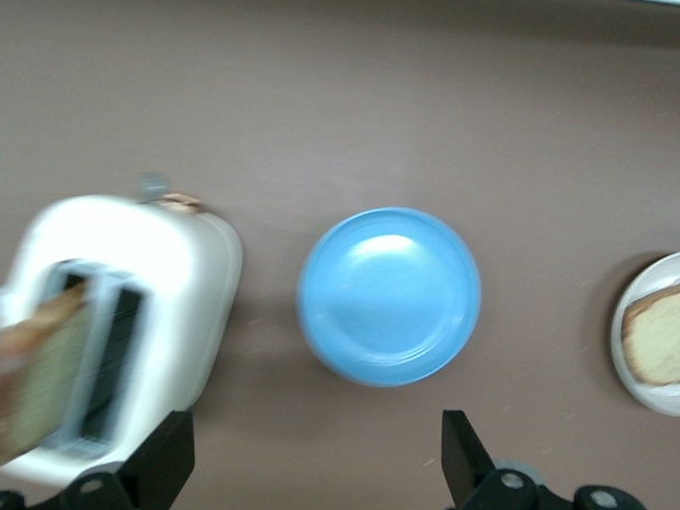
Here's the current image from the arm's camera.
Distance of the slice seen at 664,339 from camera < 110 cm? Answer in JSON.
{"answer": true}
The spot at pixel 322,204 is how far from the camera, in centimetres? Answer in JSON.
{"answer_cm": 48.5}
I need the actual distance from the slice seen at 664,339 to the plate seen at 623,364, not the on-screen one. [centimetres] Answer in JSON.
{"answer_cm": 5.5}
